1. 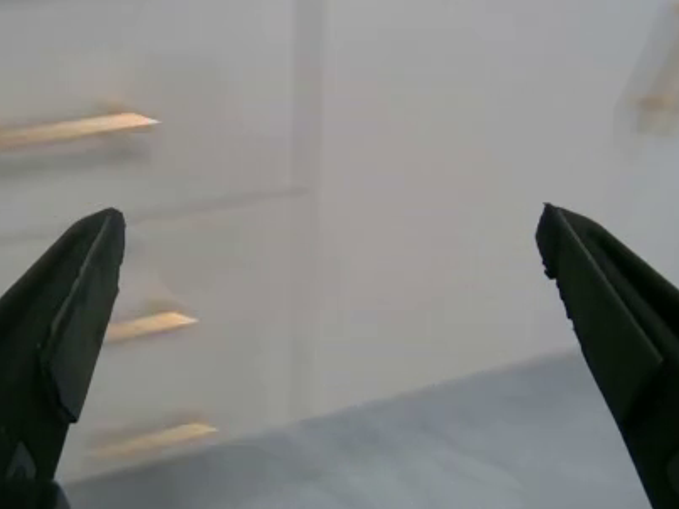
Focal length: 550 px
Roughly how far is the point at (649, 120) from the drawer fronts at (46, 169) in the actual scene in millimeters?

The distance is about 584 mm.

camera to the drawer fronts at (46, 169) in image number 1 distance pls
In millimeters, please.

Somewhere near 392 mm.

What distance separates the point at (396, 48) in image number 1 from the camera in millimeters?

That's 431 mm.

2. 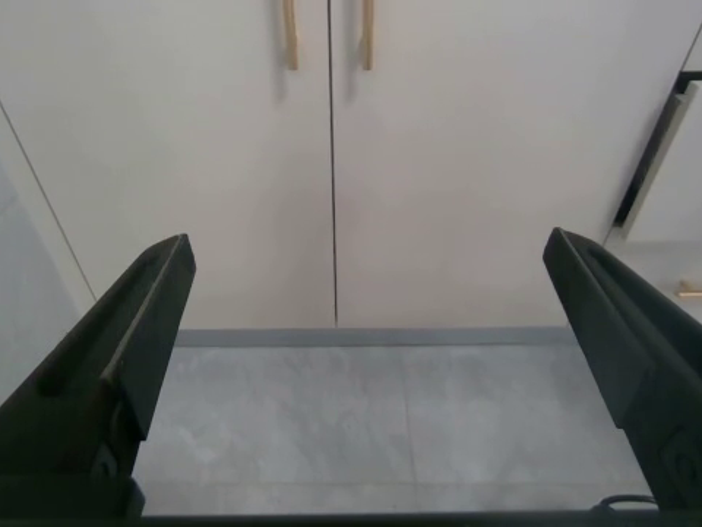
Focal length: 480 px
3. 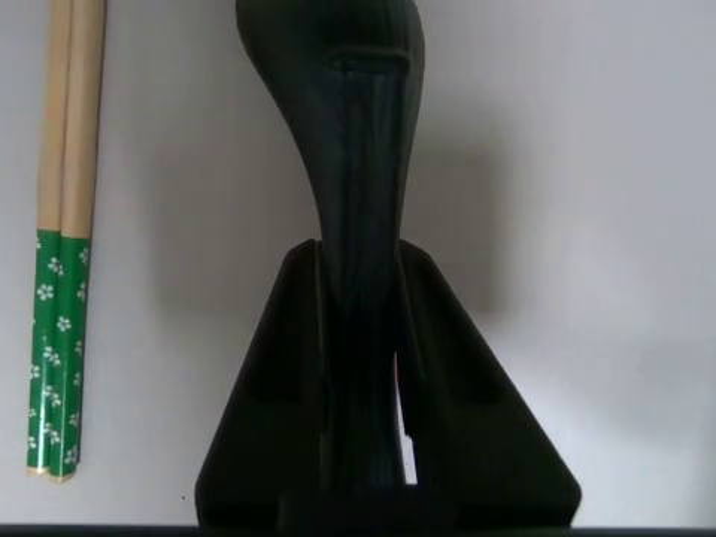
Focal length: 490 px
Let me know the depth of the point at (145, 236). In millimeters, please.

Depth: 141 mm.

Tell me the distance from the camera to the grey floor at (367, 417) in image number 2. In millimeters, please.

864 mm or so.

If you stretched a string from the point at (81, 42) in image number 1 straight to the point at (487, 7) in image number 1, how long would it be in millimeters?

approx 302 mm

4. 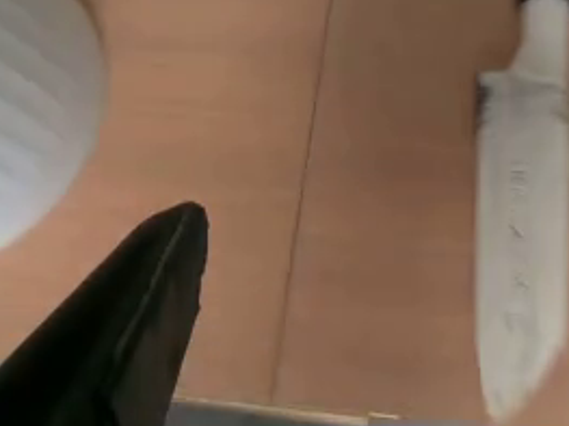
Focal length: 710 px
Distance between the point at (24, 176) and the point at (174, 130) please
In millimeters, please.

Around 71 mm, point to point.

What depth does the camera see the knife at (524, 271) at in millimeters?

It's roughly 298 mm from the lens.

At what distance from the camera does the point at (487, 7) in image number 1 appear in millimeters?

Looks like 430 mm.

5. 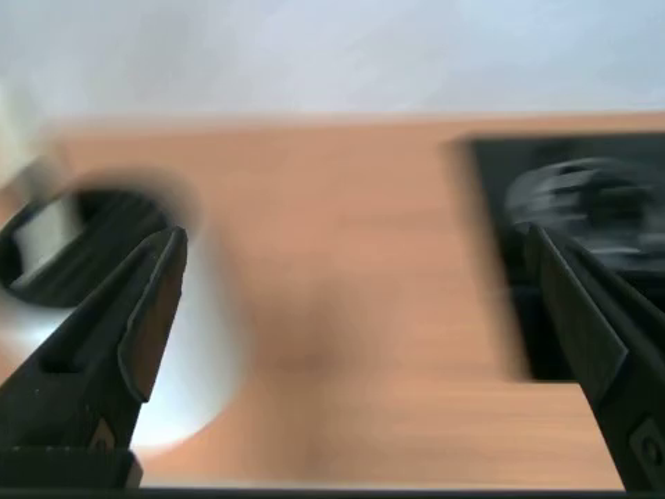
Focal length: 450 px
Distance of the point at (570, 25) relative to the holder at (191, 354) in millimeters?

Just about 675 mm.

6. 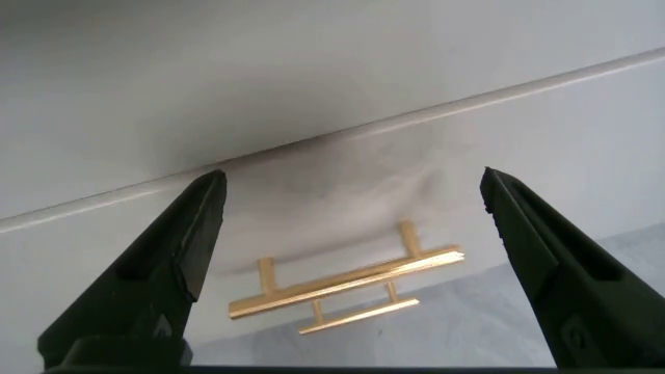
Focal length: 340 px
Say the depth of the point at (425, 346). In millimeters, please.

About 587 mm from the camera.

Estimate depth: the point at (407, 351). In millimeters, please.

Estimated at 593 mm.

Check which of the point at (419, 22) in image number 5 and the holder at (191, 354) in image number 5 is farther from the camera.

The point at (419, 22) in image number 5, by depth.

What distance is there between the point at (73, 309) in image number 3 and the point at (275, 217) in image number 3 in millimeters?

66 mm

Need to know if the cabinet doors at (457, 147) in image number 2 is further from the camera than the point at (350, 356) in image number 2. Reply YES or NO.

NO

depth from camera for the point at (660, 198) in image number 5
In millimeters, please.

Looks like 592 mm.

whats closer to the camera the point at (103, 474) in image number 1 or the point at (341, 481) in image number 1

I'd say the point at (103, 474) in image number 1.

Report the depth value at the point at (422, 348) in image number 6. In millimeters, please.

Looks like 588 mm.

